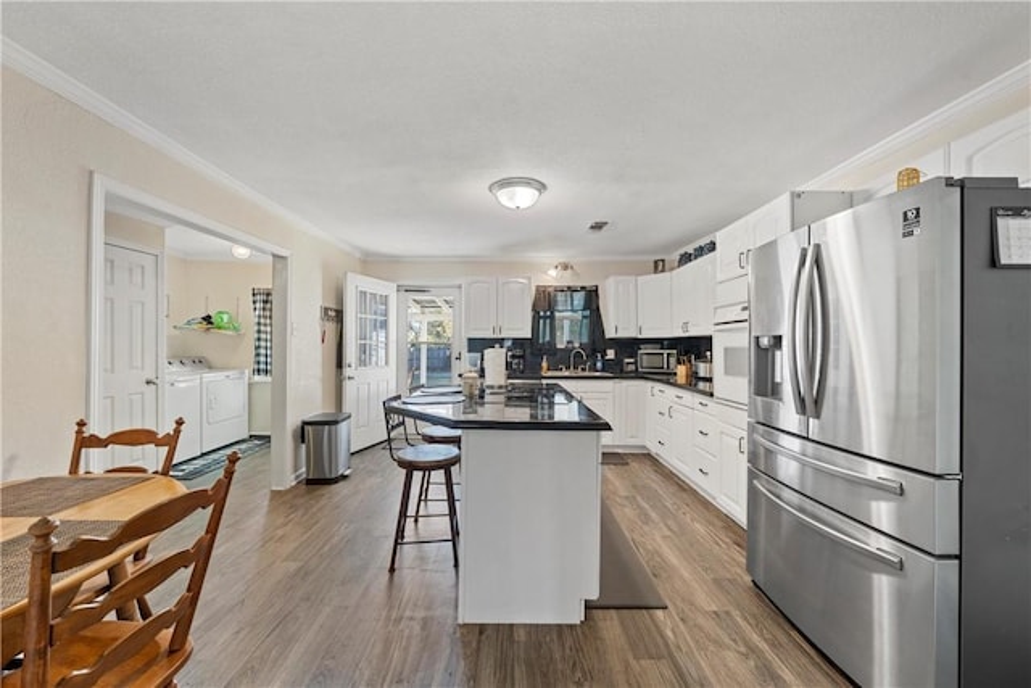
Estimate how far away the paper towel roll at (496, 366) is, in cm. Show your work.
Endpoints: (495, 347), (495, 387)
Physical size ≈ 29.4 cm
Size in the image = 387 - 347 = 40 px
Focal length ≈ 470 px
Distance = focal length · physical size / size in the image = 470 · 29.4 / 40 = 345.4 cm
